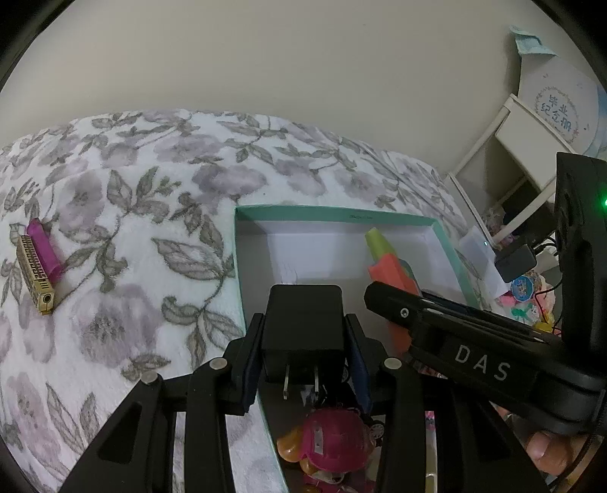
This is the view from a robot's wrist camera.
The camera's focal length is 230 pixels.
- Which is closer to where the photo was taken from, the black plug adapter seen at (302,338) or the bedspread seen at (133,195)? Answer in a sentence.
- The black plug adapter is closest.
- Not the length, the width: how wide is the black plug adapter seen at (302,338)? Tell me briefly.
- Close to 3cm.
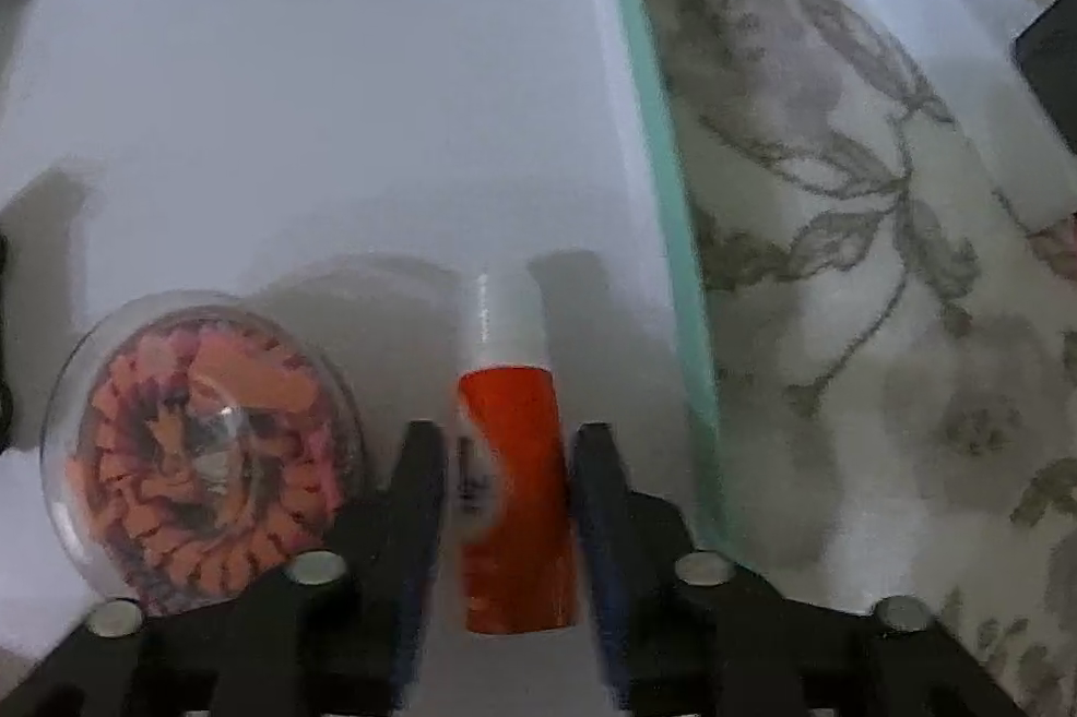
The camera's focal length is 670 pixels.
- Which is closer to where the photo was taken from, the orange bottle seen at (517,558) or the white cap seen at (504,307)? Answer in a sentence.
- The orange bottle is closest.
